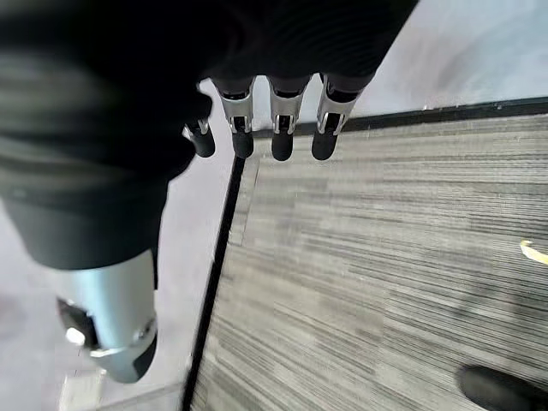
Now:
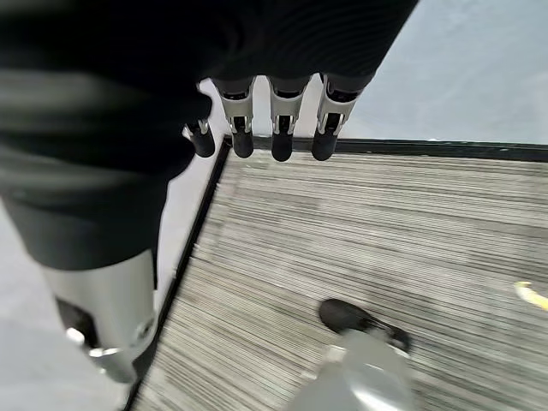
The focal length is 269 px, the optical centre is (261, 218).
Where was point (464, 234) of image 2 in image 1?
[464, 198]
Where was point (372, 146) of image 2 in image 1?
[372, 122]
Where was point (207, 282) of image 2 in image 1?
[240, 263]
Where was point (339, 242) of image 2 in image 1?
[347, 218]
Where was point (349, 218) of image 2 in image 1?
[355, 195]
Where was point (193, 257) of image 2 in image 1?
[227, 242]
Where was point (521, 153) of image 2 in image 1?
[520, 108]
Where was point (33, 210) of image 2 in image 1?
on the gripper
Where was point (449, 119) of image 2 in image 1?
[433, 88]
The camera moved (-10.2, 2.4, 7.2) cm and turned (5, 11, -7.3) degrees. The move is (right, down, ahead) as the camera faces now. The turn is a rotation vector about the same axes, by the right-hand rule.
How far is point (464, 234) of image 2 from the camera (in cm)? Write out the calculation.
Match in image 1: (464, 198)
Lens distortion: small
Corrected for the turn = (464, 198) rotated by (-5, -11, 7.3) degrees = (392, 242)
Parallax in x = 392 - 464 = -72 px
Pixels from centre = 392 - 261 = 131 px
Depth = (focal length · move right - pixels from centre · move ahead) / parallax = (269 · (-10.2) - 131 · 7.2) / (-72) = (-2743.8 - 943.2) / (-72) = -3687 / (-72) = 51.2 cm
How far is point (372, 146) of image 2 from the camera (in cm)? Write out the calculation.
Match in image 1: (372, 122)
Lens distortion: small
Corrected for the turn = (372, 122) rotated by (-5, -11, 7.3) degrees = (322, 163)
Parallax in x = 322 - 372 = -50 px
Pixels from centre = 322 - 261 = 61 px
Depth = (focal length · move right - pixels from centre · move ahead) / parallax = (269 · (-10.2) - 61 · 7.2) / (-50) = (-2743.8 - 439.2) / (-50) = -3183 / (-50) = 63.7 cm
